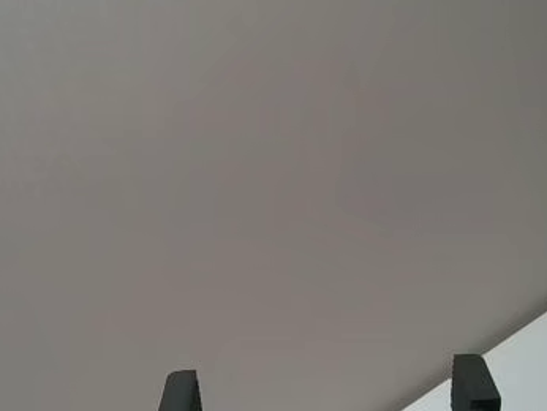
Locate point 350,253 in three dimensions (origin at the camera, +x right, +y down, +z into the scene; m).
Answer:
(0.047, 0.029, 0.383)

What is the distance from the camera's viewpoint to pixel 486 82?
409 millimetres

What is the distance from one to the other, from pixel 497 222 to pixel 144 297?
25.4 cm

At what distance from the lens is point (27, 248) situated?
0.297 m

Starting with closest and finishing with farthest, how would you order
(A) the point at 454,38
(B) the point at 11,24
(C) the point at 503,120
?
(B) the point at 11,24, (A) the point at 454,38, (C) the point at 503,120

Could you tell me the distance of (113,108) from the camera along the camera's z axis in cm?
30.2

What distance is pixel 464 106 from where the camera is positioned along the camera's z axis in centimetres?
40.4

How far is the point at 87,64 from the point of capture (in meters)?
0.293

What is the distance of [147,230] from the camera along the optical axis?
32.2 centimetres

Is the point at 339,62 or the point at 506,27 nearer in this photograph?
the point at 339,62

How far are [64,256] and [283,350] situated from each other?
0.140m

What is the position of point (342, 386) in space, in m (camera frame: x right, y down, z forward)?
(0.044, 0.114, 0.398)

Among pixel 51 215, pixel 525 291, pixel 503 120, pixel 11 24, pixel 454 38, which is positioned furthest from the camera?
pixel 525 291

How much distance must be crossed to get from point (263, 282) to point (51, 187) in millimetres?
128

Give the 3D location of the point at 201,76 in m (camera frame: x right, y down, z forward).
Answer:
(-0.037, -0.066, 0.319)

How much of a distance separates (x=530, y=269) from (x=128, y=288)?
30.1cm

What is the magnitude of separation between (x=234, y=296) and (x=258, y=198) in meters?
0.056

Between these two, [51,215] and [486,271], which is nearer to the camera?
[51,215]

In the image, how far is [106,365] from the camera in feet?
1.063

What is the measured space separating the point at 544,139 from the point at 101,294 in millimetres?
324

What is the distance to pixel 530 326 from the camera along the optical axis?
17.74 inches

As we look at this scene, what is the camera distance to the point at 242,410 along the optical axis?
14.39 inches

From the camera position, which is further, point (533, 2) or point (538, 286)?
point (538, 286)
